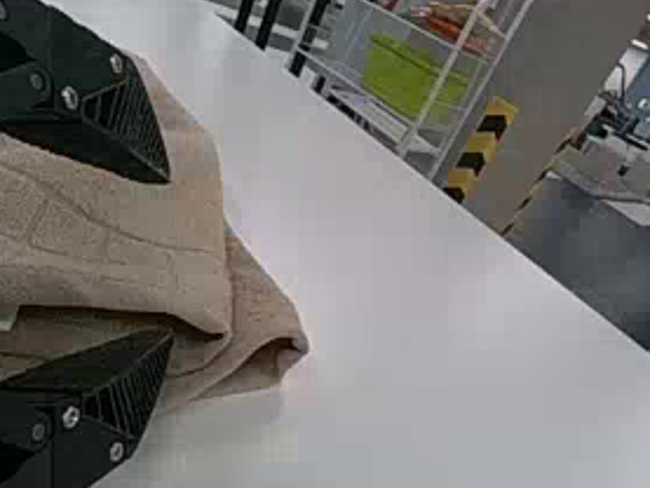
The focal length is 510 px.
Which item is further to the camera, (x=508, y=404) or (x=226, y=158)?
(x=226, y=158)

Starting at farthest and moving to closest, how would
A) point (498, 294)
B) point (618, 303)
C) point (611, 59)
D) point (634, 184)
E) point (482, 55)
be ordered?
point (634, 184) > point (618, 303) > point (611, 59) > point (482, 55) > point (498, 294)

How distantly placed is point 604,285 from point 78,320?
12.053 feet

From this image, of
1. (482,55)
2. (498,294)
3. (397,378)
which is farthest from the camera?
(482,55)

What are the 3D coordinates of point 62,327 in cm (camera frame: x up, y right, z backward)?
(-3.5, -10.9, -21.7)

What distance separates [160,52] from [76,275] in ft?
1.642

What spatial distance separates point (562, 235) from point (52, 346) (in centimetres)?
417.2

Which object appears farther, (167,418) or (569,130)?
(569,130)

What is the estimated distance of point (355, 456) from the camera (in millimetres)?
232

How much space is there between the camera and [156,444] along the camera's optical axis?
0.654ft

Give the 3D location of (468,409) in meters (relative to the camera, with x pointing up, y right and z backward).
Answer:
(-0.097, 0.084, -0.291)

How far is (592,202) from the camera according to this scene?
219.72 inches

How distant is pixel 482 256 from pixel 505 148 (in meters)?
2.113

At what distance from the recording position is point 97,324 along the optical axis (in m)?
0.226

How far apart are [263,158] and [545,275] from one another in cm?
31.9

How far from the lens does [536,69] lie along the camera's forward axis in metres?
2.164

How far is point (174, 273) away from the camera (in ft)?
0.798

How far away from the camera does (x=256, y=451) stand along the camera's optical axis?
0.214m

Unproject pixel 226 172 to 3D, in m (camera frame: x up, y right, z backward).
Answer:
(0.059, -0.081, -0.428)

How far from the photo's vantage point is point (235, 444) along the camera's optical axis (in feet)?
0.700

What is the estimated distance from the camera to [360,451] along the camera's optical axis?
0.236 meters

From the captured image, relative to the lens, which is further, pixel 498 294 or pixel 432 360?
pixel 498 294

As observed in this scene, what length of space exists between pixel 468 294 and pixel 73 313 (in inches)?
11.83
